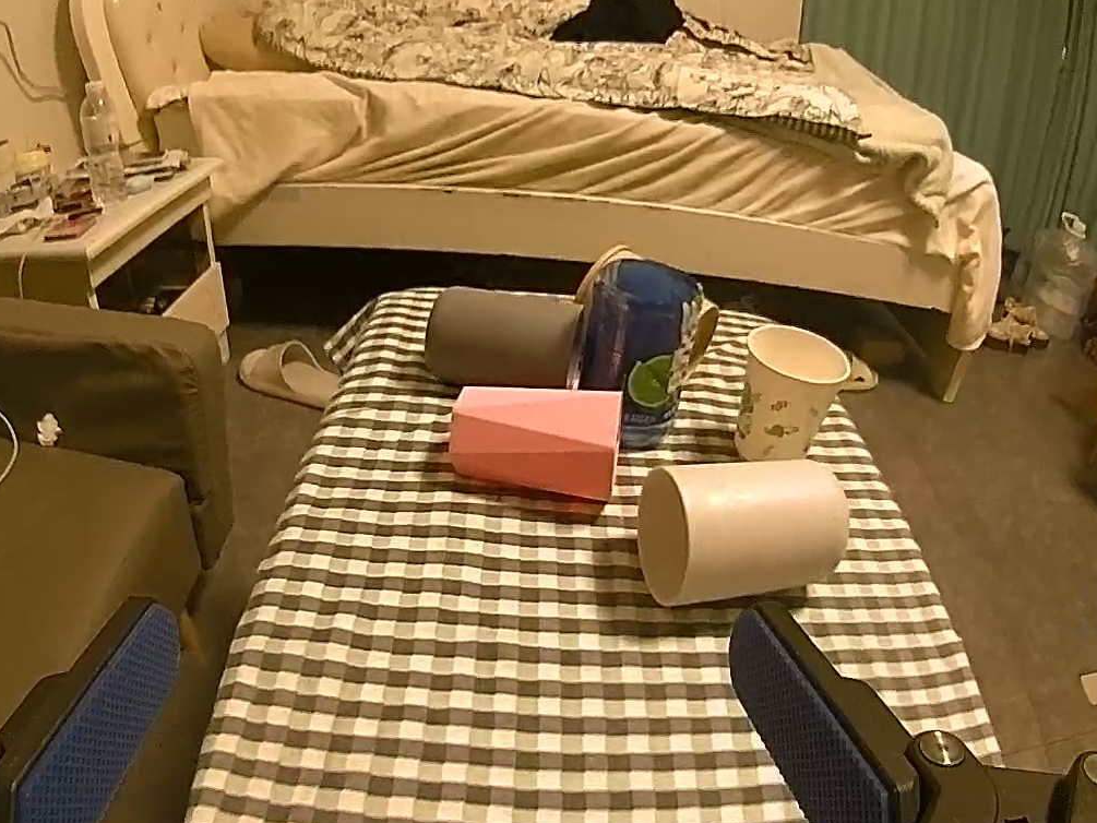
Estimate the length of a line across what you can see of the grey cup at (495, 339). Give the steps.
Physical span ~ 10.2 cm
Endpoints: (425, 334), (576, 346)
Span in the image = sqrt((576 - 425)**2 + (346 - 334)**2) = 151 px
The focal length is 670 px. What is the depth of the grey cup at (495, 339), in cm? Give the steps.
Depth = focal length * physical span / span in the image = 670 * 10.2 / 151 = 45.3 cm
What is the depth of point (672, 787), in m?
0.246
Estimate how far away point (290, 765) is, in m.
0.254
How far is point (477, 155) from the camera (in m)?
1.259
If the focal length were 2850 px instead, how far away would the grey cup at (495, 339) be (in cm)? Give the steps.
Depth = focal length * physical span / span in the image = 2850 * 10.2 / 151 = 192.5 cm
